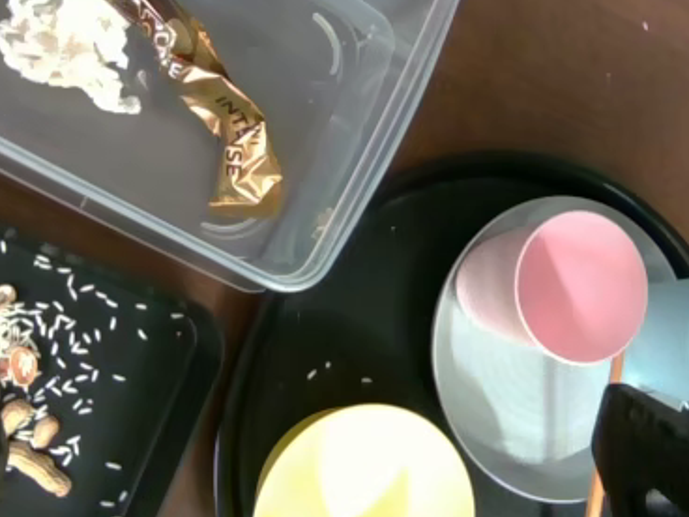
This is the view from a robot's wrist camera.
Would packing the pink cup away shrink the tally of items right of the gripper in the camera's view? Answer in JSON.
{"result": "yes"}
Sweeping sideways from the photo's centre, which direction gets you to the pink cup before you hit the edge, left or right? Answer in JSON.
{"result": "right"}
